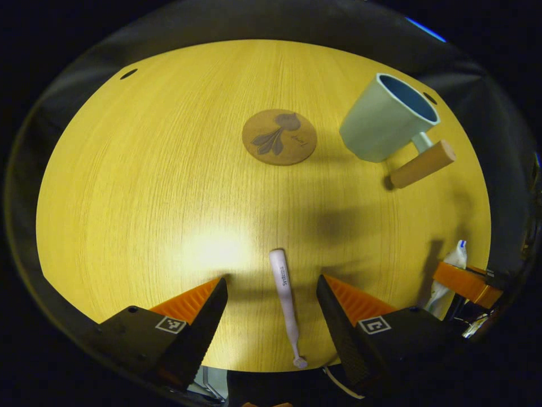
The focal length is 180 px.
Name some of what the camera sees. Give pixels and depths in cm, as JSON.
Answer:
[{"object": "wooden peg-like handle", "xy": [422, 164], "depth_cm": 11.3}]

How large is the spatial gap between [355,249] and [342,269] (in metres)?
0.03

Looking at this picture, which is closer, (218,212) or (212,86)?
(218,212)

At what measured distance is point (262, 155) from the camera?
17.4cm

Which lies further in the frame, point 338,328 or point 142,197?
point 142,197

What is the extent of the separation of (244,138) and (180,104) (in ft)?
0.40

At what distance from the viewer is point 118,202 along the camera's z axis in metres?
0.16

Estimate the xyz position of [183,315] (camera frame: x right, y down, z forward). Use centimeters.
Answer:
(-5.2, 7.4, 7.8)

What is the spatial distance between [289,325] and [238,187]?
0.529 ft

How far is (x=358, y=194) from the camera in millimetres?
175

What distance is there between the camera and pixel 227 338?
0.439ft

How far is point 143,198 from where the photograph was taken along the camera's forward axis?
160mm

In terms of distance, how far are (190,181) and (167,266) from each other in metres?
0.10

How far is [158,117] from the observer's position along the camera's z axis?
0.598 ft

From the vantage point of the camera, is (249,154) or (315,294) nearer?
(315,294)

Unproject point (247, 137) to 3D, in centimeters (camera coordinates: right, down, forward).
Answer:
(-2.5, -7.9, 17.8)

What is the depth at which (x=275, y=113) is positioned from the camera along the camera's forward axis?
18.8 centimetres

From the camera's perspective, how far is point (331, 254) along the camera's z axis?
0.523 ft
